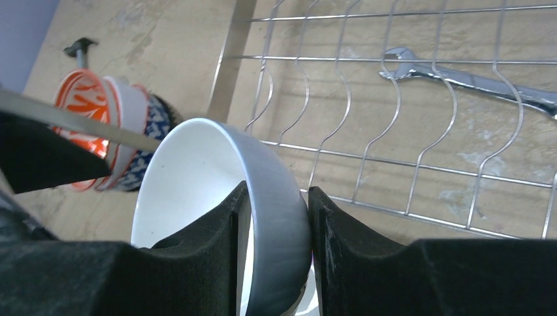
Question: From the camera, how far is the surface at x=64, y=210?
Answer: ~440 millimetres

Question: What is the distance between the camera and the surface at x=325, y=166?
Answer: ~283 millimetres

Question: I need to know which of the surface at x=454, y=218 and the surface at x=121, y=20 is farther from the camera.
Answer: the surface at x=121, y=20

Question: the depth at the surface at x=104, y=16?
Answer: ~486 millimetres

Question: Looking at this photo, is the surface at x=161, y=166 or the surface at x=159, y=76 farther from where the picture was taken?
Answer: the surface at x=159, y=76

